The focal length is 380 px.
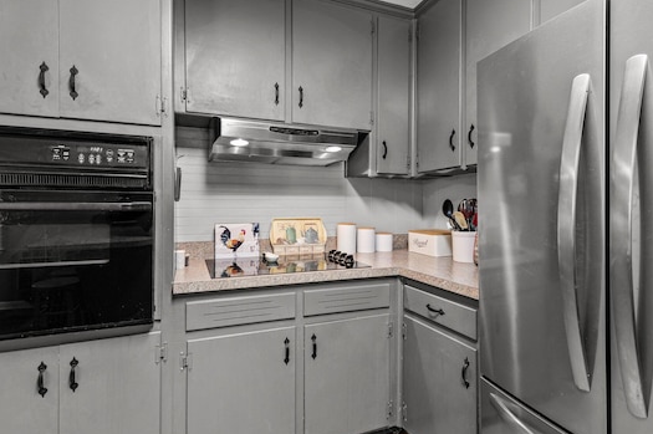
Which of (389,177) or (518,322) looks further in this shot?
(389,177)

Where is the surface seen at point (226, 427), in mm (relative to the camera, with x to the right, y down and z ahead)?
(-463, 977, 1757)

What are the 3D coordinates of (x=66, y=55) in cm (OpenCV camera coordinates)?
(-102, -63, 148)

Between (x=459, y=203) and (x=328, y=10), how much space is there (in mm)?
1502

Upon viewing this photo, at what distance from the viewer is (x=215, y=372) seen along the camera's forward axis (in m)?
1.73

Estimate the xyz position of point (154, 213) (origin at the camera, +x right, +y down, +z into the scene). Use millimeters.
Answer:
(-730, -16, 1607)

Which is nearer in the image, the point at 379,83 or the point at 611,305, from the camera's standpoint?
the point at 611,305

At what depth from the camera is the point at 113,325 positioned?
1547 millimetres

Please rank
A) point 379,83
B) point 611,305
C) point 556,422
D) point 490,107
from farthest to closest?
point 379,83 → point 490,107 → point 556,422 → point 611,305

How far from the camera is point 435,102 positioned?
2.35 m

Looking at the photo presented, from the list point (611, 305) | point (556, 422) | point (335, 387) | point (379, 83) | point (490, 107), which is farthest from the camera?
point (379, 83)

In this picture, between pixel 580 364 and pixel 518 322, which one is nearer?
pixel 580 364

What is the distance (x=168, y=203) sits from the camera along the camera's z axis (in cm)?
164

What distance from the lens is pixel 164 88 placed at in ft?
5.33

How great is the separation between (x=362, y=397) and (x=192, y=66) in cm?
198

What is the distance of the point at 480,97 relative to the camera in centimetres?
135

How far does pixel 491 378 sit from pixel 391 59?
2000 mm

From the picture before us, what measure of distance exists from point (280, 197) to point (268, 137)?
557mm

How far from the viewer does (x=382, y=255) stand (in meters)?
2.56

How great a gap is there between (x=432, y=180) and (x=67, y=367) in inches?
96.3

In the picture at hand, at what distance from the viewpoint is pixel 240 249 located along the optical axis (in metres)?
2.36

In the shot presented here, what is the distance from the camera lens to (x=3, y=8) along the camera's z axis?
1388mm

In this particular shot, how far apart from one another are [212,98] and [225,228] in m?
0.77
